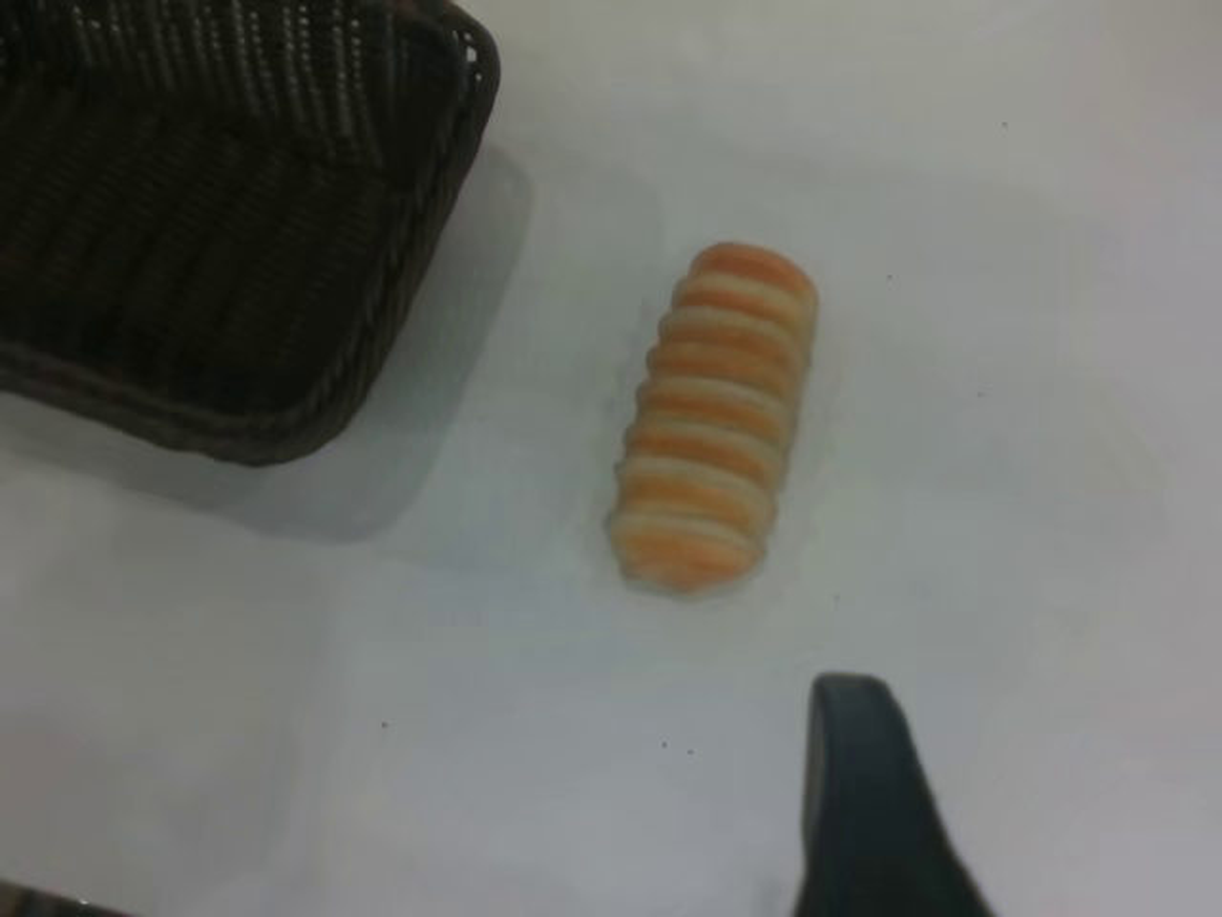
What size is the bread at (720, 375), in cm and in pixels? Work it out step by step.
Actual size ≈ 14.3 cm
Opposite edges: (674, 591), (749, 247)
Size in the image = √((749 − 674)² + (591 − 247)²) = 352 px
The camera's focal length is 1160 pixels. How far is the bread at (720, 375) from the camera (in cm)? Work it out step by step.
Distance from the camera = focal length × actual size ÷ size in the image = 1160 × 14.3 ÷ 352 = 47.1 cm
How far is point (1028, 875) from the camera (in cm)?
41.9
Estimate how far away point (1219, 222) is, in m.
0.52
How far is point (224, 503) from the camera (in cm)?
48.4
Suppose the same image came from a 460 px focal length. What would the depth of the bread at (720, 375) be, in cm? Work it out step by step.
Distance from the camera = focal length × actual size ÷ size in the image = 460 × 14.3 ÷ 352 = 18.7 cm
